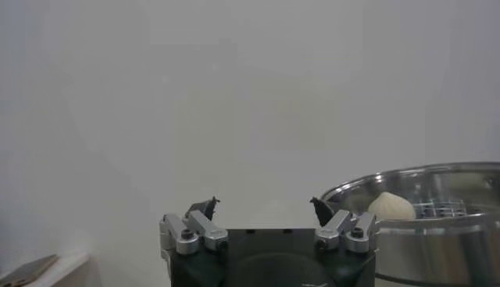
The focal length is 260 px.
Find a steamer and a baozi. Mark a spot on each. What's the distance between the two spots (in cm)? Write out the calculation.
Steamer: pixel (437, 233), depth ≈ 25.0 cm
Baozi: pixel (390, 207), depth ≈ 42.9 cm
Offset in the image plane ≈ 5.3 cm
Depth offset = 42.9 - 25.0 = 17.9 cm
Straight-line distance = √(offset in the image plane² + depth offset²) = √(5.3² + 17.9²) = 18.7 cm
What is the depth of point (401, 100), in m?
0.666
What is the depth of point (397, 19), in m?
0.649
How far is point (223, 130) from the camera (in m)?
0.663
